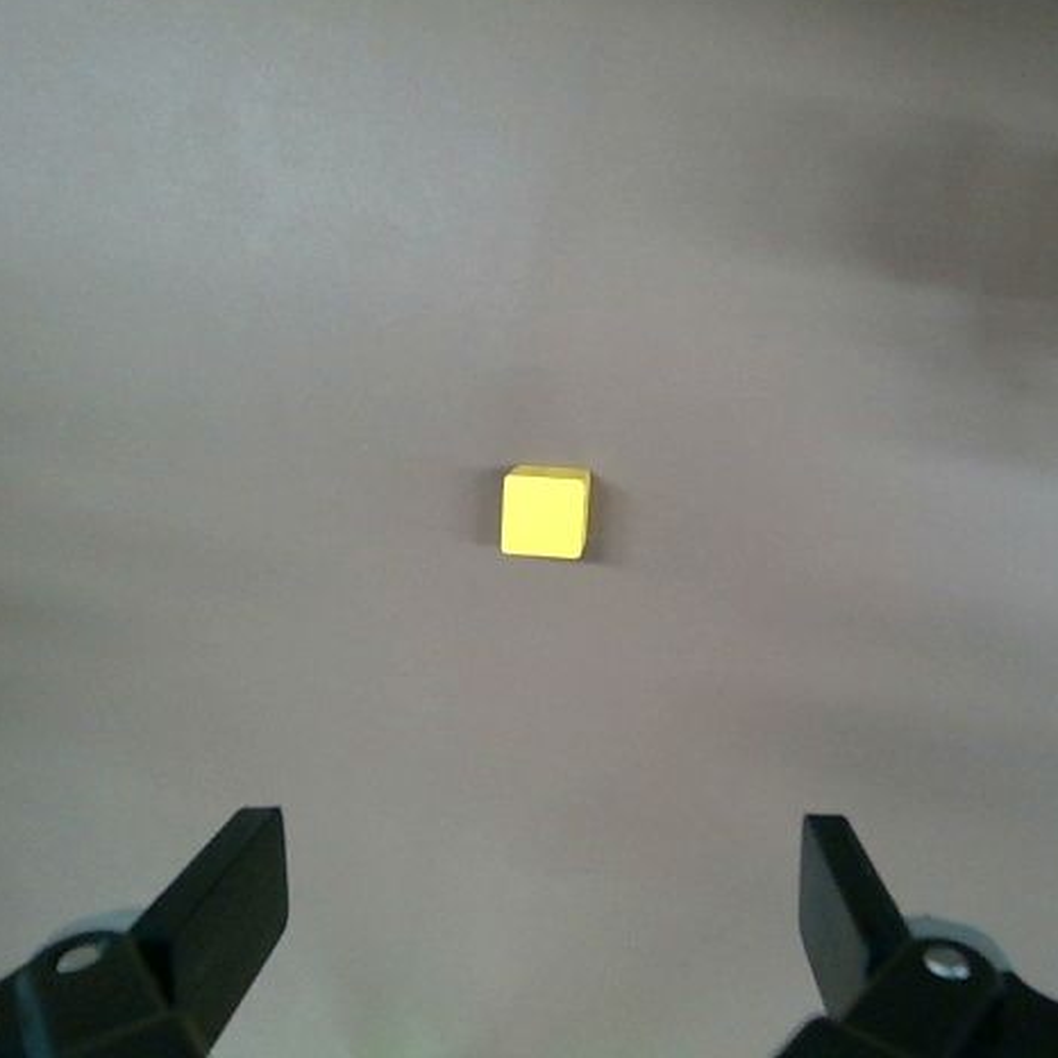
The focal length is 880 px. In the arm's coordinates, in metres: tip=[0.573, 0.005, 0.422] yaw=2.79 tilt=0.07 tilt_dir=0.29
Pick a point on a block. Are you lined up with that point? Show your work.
Block: pixel (548, 516)
Where the gripper would land: (623, 504)
Gap right in the picture ~ -0.045 m
Gap up in the picture ~ 0.001 m
Picture right, in the arm's axes = (cos(yaw), sin(yaw)) = (cos(2.79), sin(2.79)) = (-0.939, 0.344)
Picture up, in the arm's axes = (-sin(yaw), cos(yaw)) = (-0.344, -0.939)
Move = gap right * picture right + gap up * picture up = -0.045 * (-0.939, 0.344) + 0.001 * (-0.344, -0.939) = (0.042, -0.016) m
New position = tip + move = (0.573, 0.005) + (0.042, -0.016) = (0.615, -0.011) m
Length of the move = sqrt(0.042**2 + (-0.016)**2) = 0.045 m
Lined up (within 0.02 m)? 0.045 >= 0.02, so no
